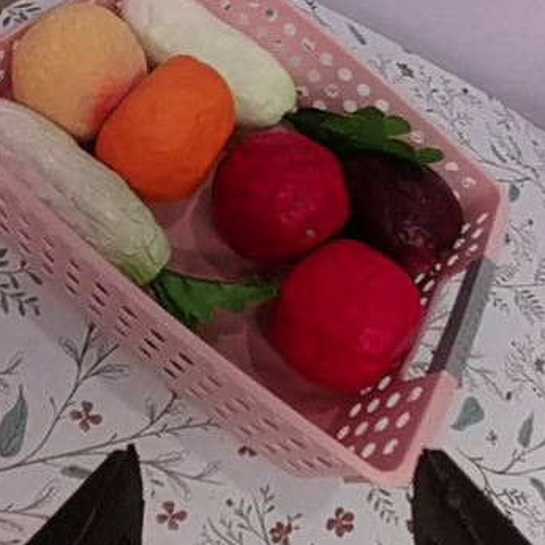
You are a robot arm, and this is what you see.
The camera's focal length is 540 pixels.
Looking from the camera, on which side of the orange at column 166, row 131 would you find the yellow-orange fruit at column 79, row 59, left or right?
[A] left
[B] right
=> [A] left
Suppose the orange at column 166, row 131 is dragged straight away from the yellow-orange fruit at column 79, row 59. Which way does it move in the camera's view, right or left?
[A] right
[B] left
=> [A] right
